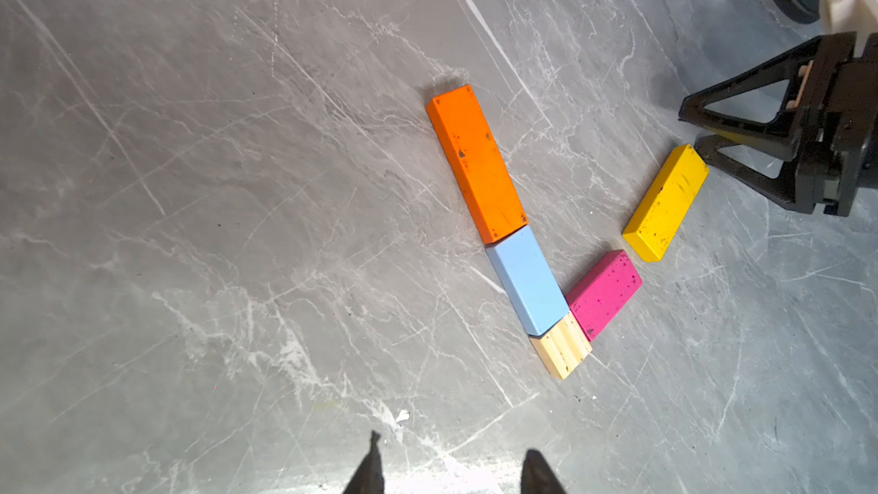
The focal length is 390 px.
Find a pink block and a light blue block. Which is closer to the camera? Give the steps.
Pink block: at (608, 285), depth ≈ 26.5 cm
Light blue block: at (516, 256), depth ≈ 24.0 cm
Depths: 24.0 < 26.5
Answer: light blue block
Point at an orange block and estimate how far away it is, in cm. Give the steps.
Pixel: (454, 109)
Edge pixels: (454, 174), (501, 154)
Span in pixels = √((501 − 454)² + (174 − 154)²) = 51 px
Physical span ≈ 3.2 cm
Depth = focal length × physical span / span in pixels = 390 × 3.2 / 51 = 24.5 cm
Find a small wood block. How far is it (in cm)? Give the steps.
Pixel: (562, 348)
Edge pixels: (542, 361), (584, 334)
Span in pixels = √((584 − 542)² + (361 − 334)²) = 50 px
Physical span ≈ 3.3 cm
Depth = focal length × physical span / span in pixels = 390 × 3.3 / 50 = 25.7 cm
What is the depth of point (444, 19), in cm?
25.3
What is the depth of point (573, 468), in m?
0.260
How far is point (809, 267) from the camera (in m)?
0.373
